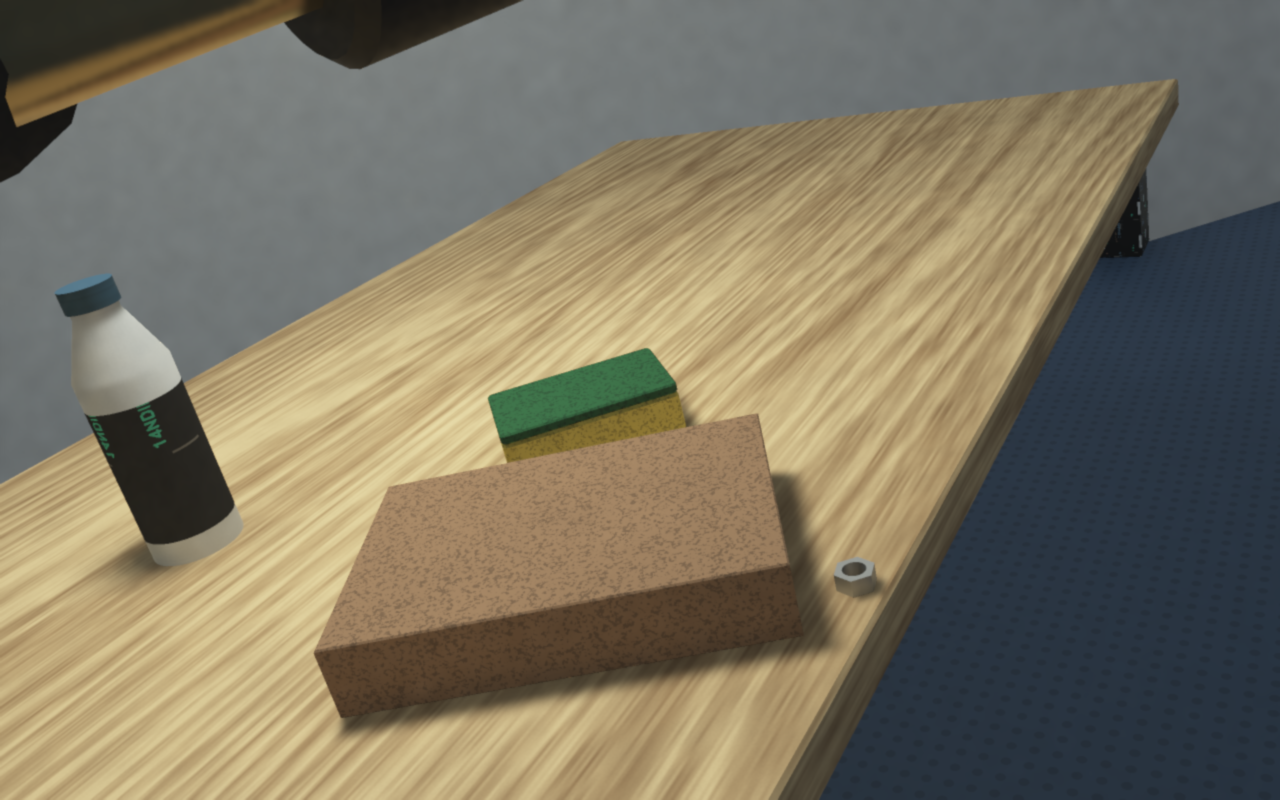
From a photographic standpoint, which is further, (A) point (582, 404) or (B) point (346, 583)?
(A) point (582, 404)

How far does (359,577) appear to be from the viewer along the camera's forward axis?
506mm

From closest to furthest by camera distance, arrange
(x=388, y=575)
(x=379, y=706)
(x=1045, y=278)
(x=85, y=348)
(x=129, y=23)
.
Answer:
1. (x=129, y=23)
2. (x=379, y=706)
3. (x=388, y=575)
4. (x=85, y=348)
5. (x=1045, y=278)

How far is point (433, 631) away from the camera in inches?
17.84

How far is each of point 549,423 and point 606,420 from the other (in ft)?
0.107

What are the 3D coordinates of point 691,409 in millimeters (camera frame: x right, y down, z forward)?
(32, 6, 677)

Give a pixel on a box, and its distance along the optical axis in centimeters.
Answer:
(563,569), 47.2 centimeters

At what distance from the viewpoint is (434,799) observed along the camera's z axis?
414 mm

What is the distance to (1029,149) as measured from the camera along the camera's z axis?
1.028m

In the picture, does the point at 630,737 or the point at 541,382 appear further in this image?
the point at 541,382

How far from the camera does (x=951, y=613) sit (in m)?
1.917

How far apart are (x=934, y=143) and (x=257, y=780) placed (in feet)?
3.006

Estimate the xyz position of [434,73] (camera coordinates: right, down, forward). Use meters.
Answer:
(-0.491, -0.780, 2.644)

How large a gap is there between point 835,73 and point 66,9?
2888 mm

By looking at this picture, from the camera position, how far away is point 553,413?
63.1cm

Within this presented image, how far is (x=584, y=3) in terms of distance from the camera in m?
2.666

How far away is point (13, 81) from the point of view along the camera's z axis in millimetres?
156

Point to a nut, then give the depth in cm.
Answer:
(855, 577), 46.7 cm

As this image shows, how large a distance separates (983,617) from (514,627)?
62.84 inches
